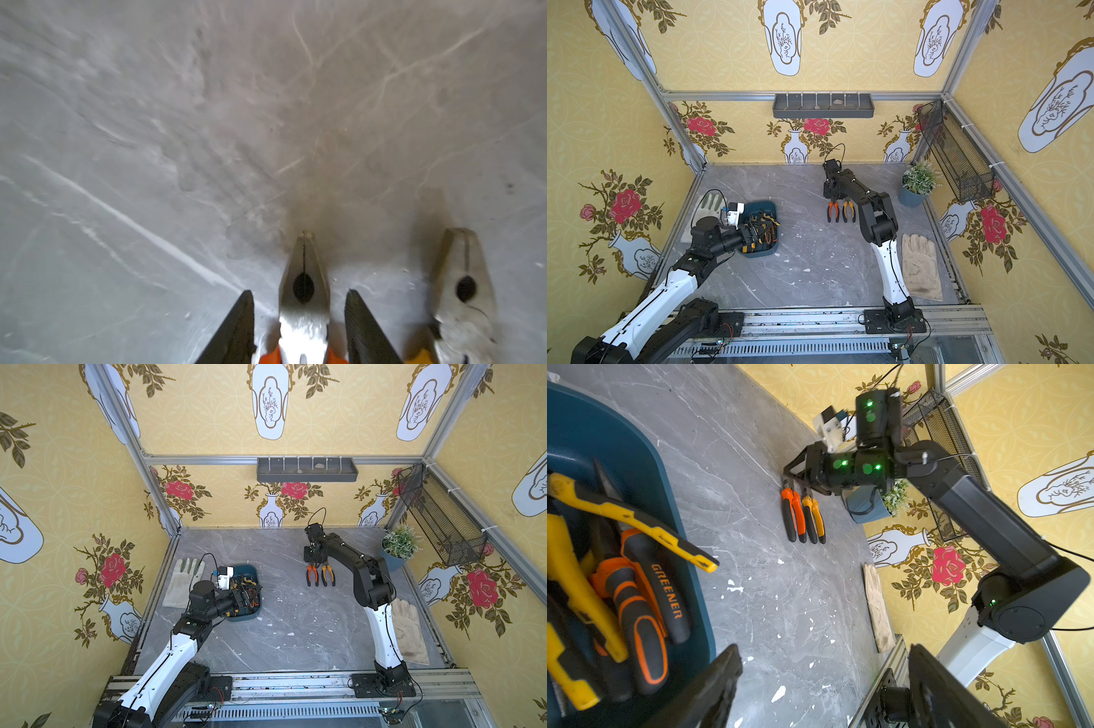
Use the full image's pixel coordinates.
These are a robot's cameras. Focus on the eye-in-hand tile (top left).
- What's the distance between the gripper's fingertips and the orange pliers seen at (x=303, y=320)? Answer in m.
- The orange pliers seen at (x=303, y=320) is located 0.011 meters from the end effector's fingertips.
